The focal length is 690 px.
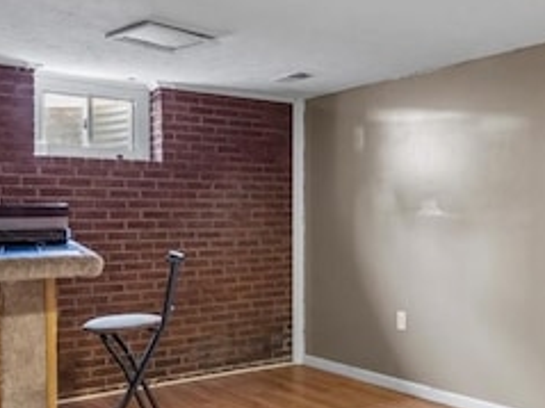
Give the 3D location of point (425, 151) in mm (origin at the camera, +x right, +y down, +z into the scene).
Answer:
(1006, -341, 4359)

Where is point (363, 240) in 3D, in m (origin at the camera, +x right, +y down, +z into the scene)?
(0.67, 0.26, 4.89)

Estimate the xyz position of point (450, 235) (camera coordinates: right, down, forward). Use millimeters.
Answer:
(1124, 200, 4172)

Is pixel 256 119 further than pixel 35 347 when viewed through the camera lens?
Yes

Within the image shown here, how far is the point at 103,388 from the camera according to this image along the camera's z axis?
4.69 meters

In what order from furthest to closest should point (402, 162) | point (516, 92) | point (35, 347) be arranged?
point (402, 162), point (516, 92), point (35, 347)

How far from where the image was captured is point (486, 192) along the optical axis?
3917 mm

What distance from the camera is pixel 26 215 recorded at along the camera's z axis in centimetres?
350

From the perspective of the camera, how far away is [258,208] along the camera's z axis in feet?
17.6

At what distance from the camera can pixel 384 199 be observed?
4.69m

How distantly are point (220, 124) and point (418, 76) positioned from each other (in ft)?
5.07

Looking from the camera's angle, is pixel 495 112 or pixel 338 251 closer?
pixel 495 112

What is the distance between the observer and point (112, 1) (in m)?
3.10

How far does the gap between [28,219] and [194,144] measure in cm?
177

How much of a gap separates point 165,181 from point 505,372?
8.58ft

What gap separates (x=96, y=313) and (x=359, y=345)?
70.3 inches

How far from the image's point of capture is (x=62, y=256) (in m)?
2.86

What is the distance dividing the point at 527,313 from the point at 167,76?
9.01 feet

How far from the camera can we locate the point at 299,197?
5499 mm

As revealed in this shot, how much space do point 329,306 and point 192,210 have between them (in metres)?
1.24

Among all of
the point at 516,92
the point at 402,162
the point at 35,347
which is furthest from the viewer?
the point at 402,162

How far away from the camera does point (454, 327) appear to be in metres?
4.12

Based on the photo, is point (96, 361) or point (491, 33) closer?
point (491, 33)
